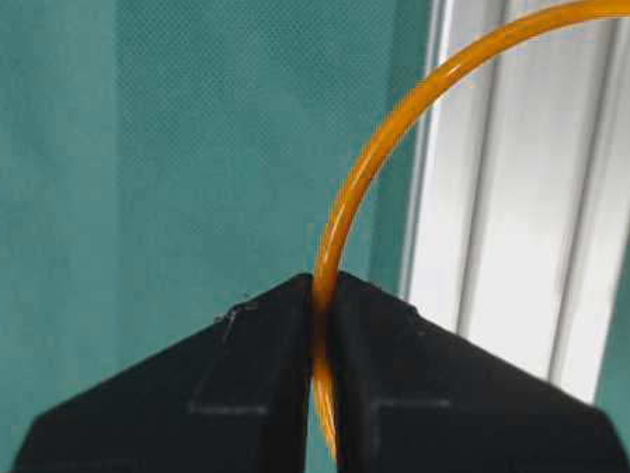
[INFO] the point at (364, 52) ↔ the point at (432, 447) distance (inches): 8.0
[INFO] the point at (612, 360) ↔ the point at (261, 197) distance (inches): 5.3
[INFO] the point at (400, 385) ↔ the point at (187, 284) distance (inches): 8.4
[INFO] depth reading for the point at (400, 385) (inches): 3.6
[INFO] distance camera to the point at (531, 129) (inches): 9.8
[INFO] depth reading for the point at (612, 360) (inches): 12.4
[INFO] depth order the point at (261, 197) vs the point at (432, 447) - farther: point at (261, 197)
